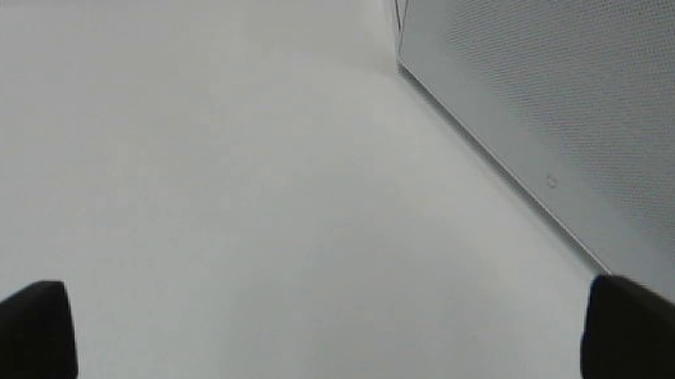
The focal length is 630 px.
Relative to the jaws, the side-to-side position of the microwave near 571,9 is 13.4 cm to the right.
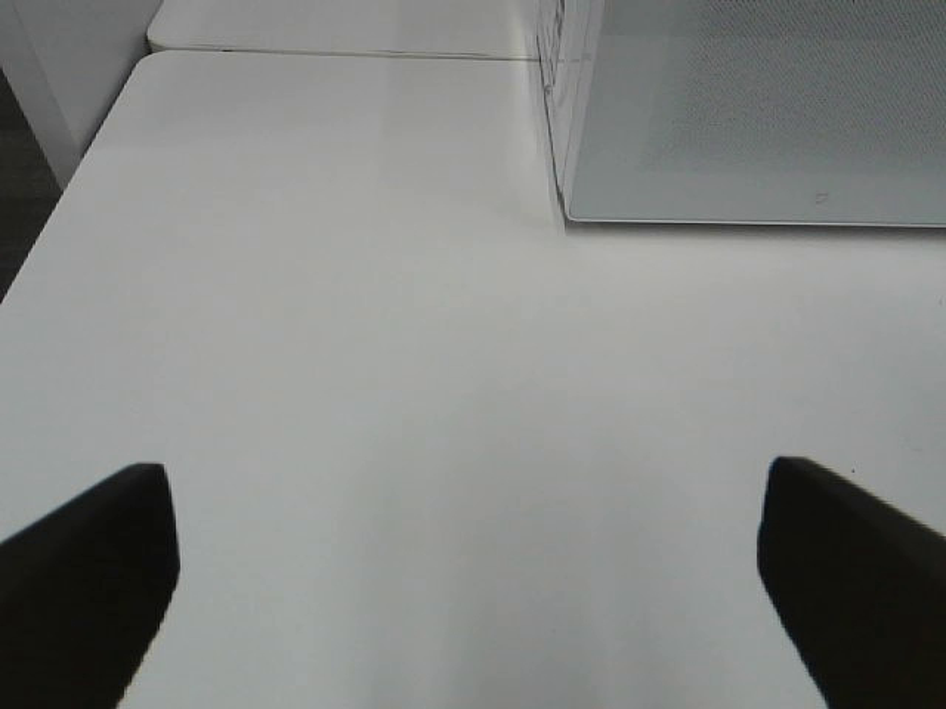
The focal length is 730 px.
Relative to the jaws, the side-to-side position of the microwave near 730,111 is 16.9 cm to the right.
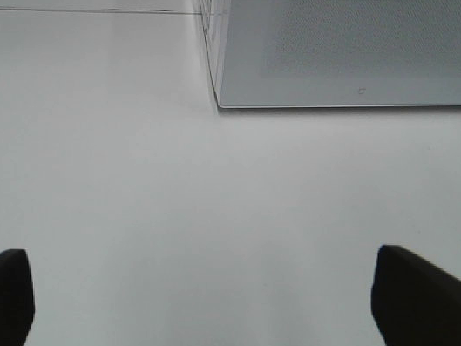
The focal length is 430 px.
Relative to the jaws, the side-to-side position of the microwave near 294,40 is 10.3 cm to the right.
